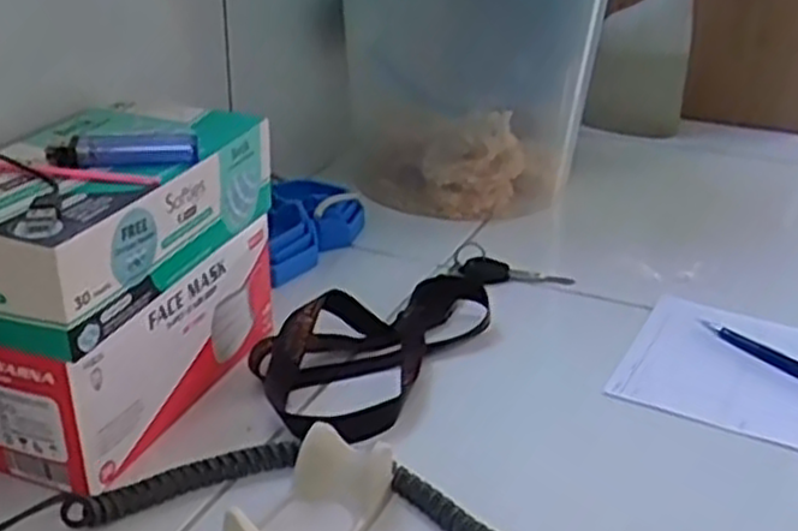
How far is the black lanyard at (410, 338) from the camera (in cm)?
58.7
